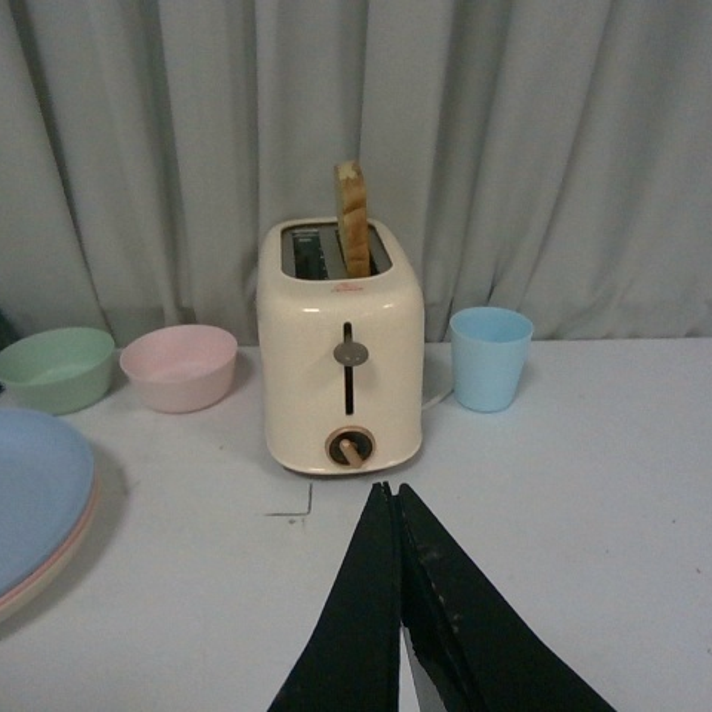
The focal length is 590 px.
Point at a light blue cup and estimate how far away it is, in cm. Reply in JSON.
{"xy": [491, 359], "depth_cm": 53.5}
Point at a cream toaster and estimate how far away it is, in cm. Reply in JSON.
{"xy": [340, 365], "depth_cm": 42.8}
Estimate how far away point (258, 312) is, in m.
0.457
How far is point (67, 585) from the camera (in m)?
0.405
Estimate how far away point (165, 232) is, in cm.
60.0
